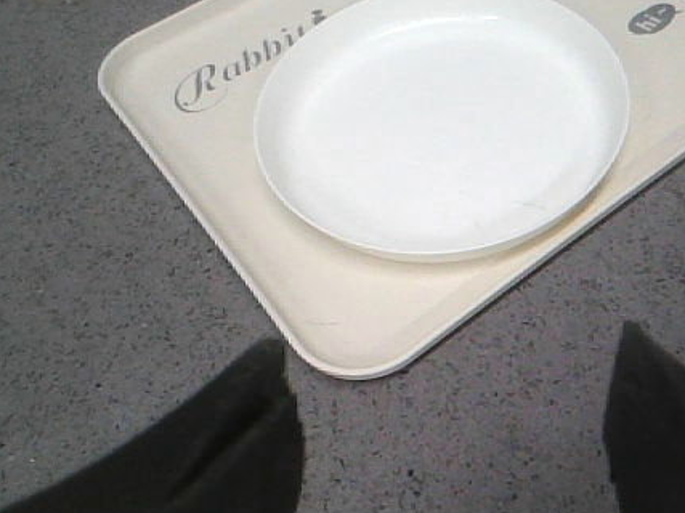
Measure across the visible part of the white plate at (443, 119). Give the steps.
Real size ≈ 18.0 cm
Edge pixels: (255, 121), (626, 121)
Size in the image = 626 - 255 = 371 px
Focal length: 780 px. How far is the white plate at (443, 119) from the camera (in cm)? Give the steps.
Distance = focal length × real size / size in the image = 780 × 18.0 / 371 = 37.8 cm
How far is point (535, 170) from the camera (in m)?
0.374
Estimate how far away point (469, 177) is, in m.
0.375
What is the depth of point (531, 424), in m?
0.305
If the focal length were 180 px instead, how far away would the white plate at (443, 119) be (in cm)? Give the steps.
Distance = focal length × real size / size in the image = 180 × 18.0 / 371 = 8.7 cm
